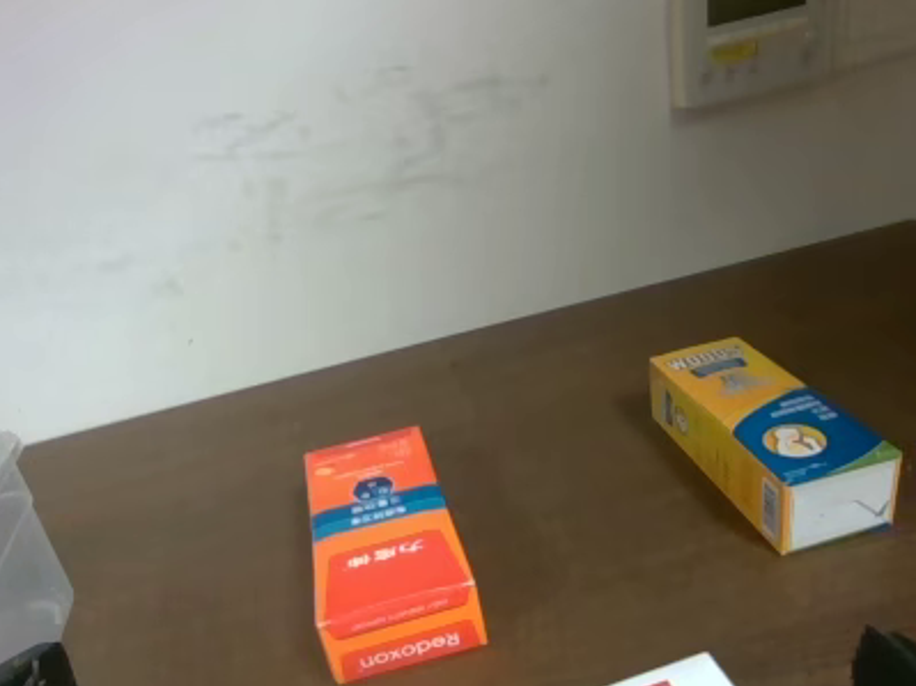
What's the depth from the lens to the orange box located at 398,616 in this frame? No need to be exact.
Somewhere near 31 centimetres.
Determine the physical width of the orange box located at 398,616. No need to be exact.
Somewhere near 7 centimetres.
